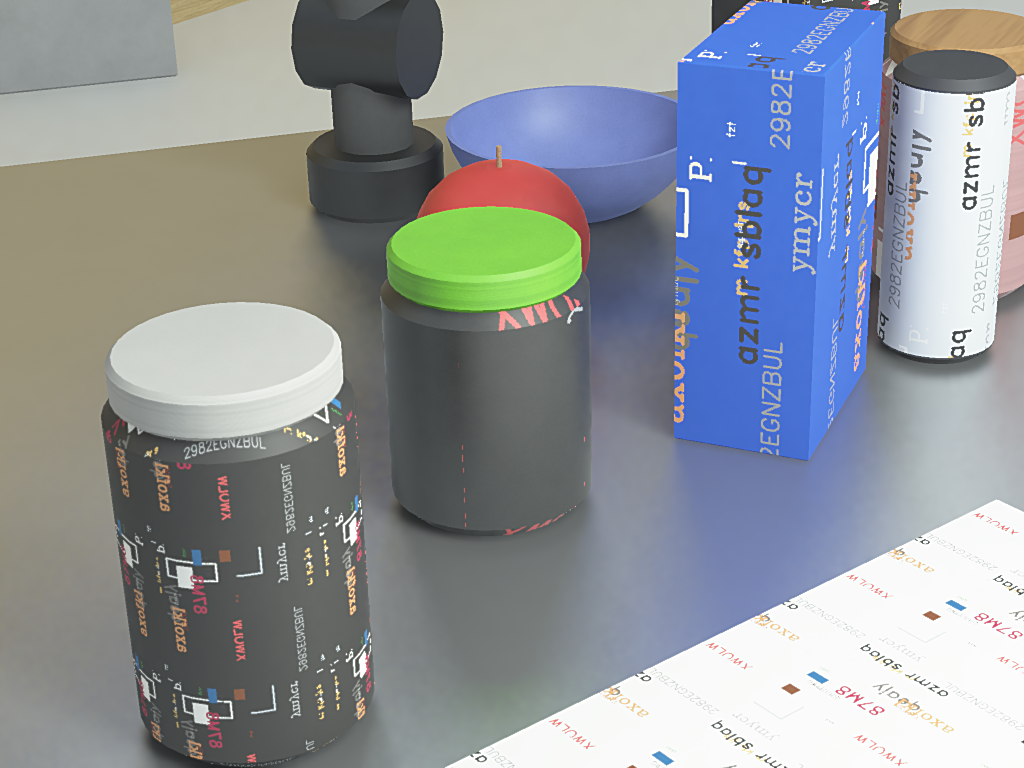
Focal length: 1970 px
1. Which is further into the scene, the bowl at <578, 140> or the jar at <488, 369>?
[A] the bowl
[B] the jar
[A] the bowl
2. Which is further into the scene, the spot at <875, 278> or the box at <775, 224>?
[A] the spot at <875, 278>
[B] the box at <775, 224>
[A] the spot at <875, 278>
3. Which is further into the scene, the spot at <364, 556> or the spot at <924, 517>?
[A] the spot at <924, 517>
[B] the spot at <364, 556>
[A] the spot at <924, 517>
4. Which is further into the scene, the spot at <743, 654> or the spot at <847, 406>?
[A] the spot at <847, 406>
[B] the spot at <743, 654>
[A] the spot at <847, 406>
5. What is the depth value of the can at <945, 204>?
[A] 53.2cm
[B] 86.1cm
[B] 86.1cm
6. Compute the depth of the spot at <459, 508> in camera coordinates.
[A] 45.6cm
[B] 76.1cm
[B] 76.1cm
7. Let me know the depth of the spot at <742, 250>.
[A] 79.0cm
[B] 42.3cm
[A] 79.0cm
